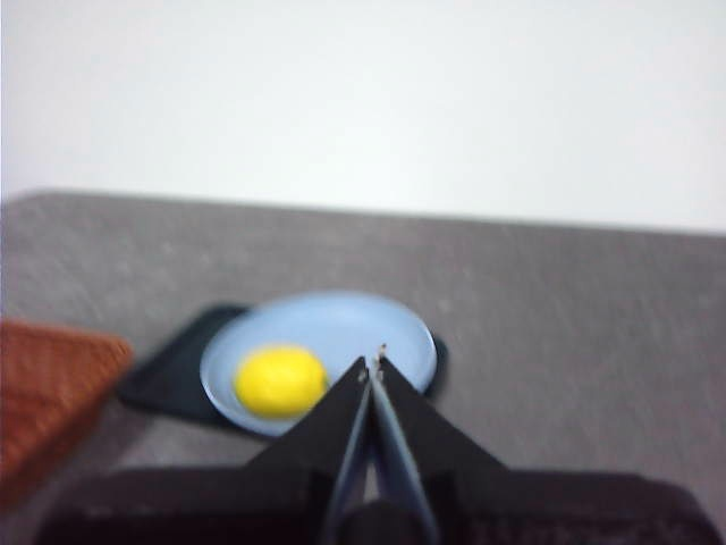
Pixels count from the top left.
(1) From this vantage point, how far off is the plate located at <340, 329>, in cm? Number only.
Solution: 51
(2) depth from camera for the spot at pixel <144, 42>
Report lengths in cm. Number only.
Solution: 82
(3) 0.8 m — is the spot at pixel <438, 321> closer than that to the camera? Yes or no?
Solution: Yes
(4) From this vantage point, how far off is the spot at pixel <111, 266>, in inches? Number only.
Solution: 27
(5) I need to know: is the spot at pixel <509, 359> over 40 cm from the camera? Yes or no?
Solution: Yes
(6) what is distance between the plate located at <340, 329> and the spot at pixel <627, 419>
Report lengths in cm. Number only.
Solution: 26
